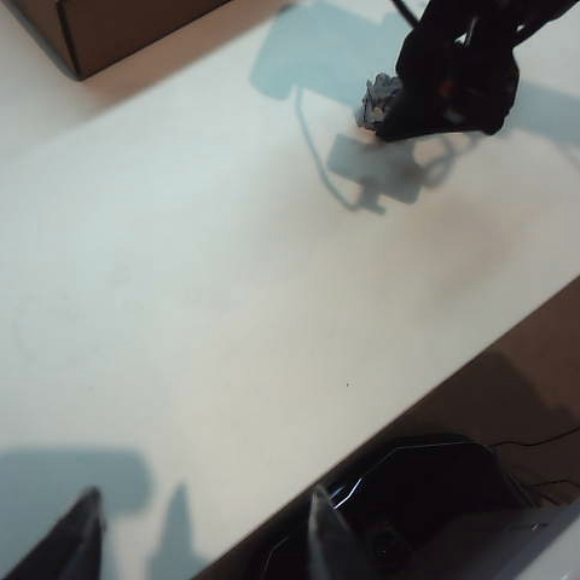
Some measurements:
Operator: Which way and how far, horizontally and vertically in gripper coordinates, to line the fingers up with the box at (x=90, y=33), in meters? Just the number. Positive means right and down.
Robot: [-0.096, -0.054]
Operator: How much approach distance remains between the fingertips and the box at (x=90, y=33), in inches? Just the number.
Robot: 11.9
